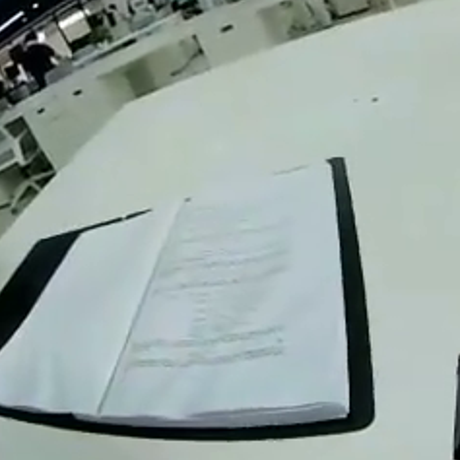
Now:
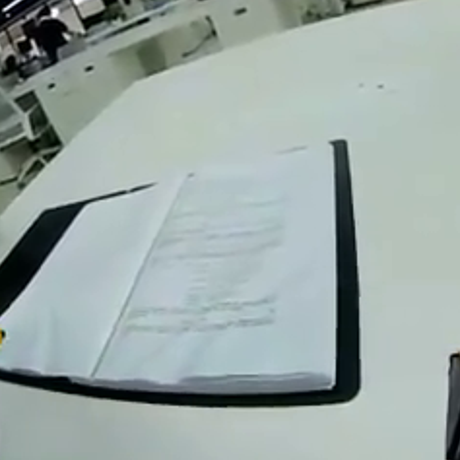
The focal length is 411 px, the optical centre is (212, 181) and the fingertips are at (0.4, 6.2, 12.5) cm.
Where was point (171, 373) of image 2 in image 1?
[180, 408]
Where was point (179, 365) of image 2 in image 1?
[187, 400]
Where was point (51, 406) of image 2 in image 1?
[56, 442]
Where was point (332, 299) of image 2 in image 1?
[341, 325]
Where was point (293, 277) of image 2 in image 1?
[301, 304]
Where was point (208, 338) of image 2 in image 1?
[216, 371]
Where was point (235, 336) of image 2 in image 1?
[244, 368]
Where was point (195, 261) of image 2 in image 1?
[197, 290]
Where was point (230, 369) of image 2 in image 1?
[240, 402]
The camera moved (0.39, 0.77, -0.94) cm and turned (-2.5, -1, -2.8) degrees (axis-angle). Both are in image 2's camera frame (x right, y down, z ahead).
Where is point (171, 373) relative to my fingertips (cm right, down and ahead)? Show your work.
In image 1: (180, 408)
Lens distortion: too large to triangulate
Depth by eye ≈ 26.6 cm
Right of the camera ≈ -2.9 cm
Down from the camera ≈ 13.5 cm
Offset = (right, down, depth) - fingertips = (-2.9, 13.5, 26.6) - (0.4, 6.2, 12.5) = (-3.3, 7.3, 14.1) cm
Is that point where the fingertips would close? no
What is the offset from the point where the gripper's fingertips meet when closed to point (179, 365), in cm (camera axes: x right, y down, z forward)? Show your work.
In image 1: (187, 400)
Lens distortion: too large to triangulate
Depth by eye ≈ 27.0 cm
Right of the camera ≈ -2.3 cm
Down from the camera ≈ 13.1 cm
Offset = (right, down, depth) - fingertips = (-2.3, 13.1, 27.0) - (0.4, 6.2, 12.5) = (-2.7, 6.9, 14.5) cm
Is that point where the fingertips would close? no
